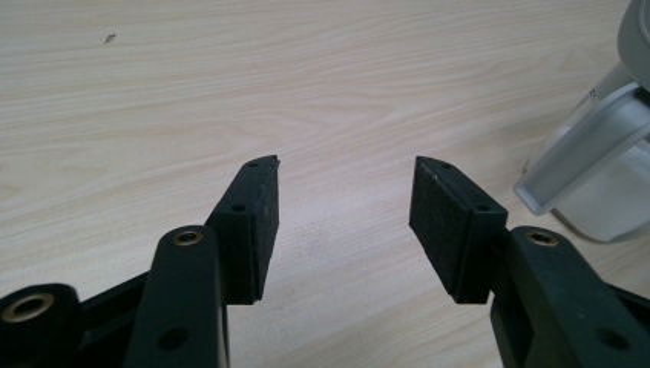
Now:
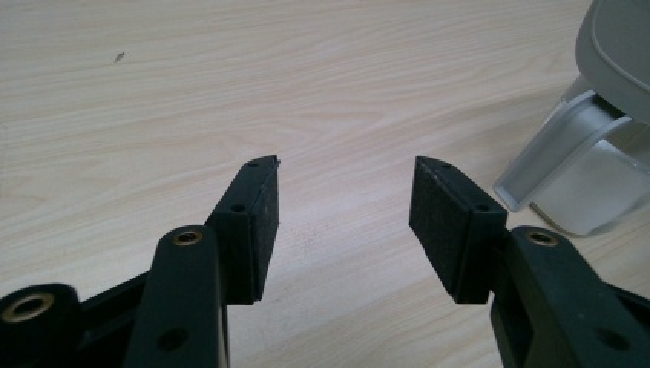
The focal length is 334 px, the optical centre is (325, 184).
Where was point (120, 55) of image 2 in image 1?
[110, 37]
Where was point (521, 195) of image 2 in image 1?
[546, 198]
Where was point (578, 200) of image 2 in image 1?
[605, 204]
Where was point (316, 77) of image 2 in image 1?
[321, 67]
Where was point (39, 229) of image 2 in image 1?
[11, 222]
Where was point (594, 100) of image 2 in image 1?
[636, 94]
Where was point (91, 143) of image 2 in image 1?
[75, 129]
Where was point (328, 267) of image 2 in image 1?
[335, 271]
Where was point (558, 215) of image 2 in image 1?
[581, 220]
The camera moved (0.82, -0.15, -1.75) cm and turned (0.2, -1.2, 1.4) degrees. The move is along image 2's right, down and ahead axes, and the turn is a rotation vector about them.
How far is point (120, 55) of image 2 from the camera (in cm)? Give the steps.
In image 1: (110, 37)
Lens distortion: small
With the camera's turn undone = (110, 37) rotated by (-0.2, 1.2, -1.4) degrees = (117, 45)
Parallax in y = 45 − 55 = -10 px
Pixels from centre = 45 − 184 = -139 px
Depth = (focal length × move down − pixels from centre × move ahead) ÷ parallax = (334 × (-0.15) − (-139) × (-1.75)) ÷ (-10) = (-50.1 − 243.25) ÷ (-10) = -293.35 ÷ (-10) = 29.3 cm
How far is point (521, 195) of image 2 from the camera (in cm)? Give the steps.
In image 1: (546, 198)
Lens distortion: small
With the camera's turn undone = (546, 198) rotated by (-0.2, 1.2, -1.4) degrees = (557, 194)
Parallax in x = 557 − 521 = 36 px
Pixels from centre = 557 − 325 = 232 px
Depth = (focal length × move right − pixels from centre × move ahead) ÷ parallax = (334 × 0.82 − 232 × (-1.75)) ÷ 36 = (273.88 − (-406)) ÷ 36 = 679.88 ÷ 36 = 18.9 cm
